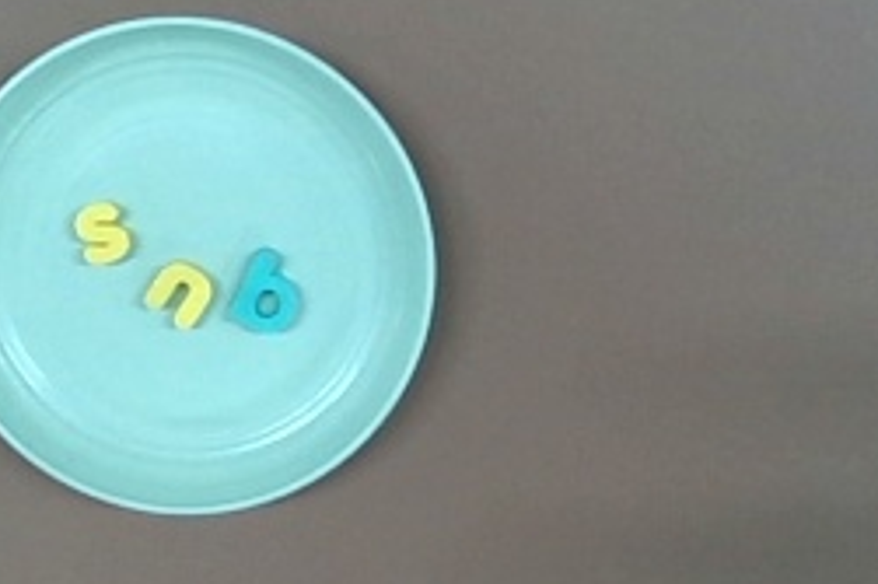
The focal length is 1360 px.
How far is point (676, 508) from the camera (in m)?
0.578
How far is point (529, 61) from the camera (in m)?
0.542
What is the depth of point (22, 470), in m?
0.579
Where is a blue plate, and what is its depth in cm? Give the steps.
Position in the image: (232, 148)
Edge pixels: (183, 19), (183, 512)
Size in the image = 512 − 19 = 493 px
Physical size ≈ 20.0 cm
Distance = focal length × physical size ÷ size in the image = 1360 × 20.0 ÷ 493 = 55.2 cm
